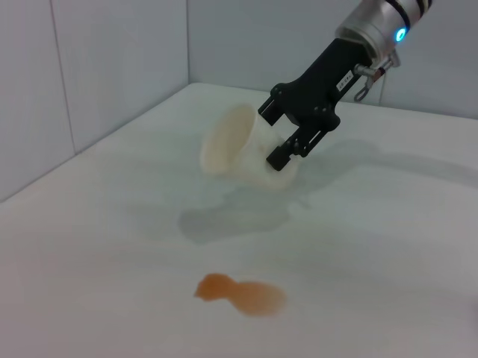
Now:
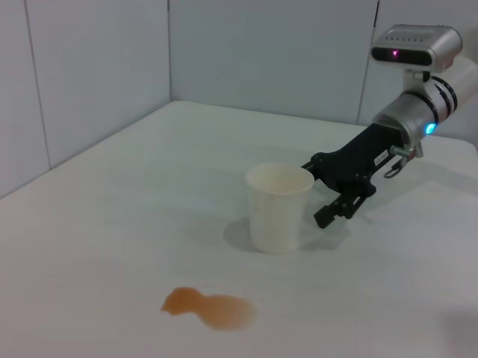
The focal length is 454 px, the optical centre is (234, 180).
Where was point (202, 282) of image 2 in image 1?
[233, 268]
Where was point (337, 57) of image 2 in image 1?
hidden
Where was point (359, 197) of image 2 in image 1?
moved
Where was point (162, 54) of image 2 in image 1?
[180, 36]
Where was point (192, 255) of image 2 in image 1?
[220, 241]
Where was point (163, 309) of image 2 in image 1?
[196, 295]
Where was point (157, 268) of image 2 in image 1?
[187, 254]
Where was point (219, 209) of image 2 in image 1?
[245, 195]
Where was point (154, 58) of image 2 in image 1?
[173, 40]
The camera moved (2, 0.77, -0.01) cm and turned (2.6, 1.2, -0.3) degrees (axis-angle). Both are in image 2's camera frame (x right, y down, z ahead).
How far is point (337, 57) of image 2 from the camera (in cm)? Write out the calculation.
In image 1: hidden, so can't triangulate
Depth ≈ 84.1 cm
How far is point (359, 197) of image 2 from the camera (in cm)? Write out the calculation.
In image 1: it moved, so can't triangulate
Depth ≈ 50.8 cm
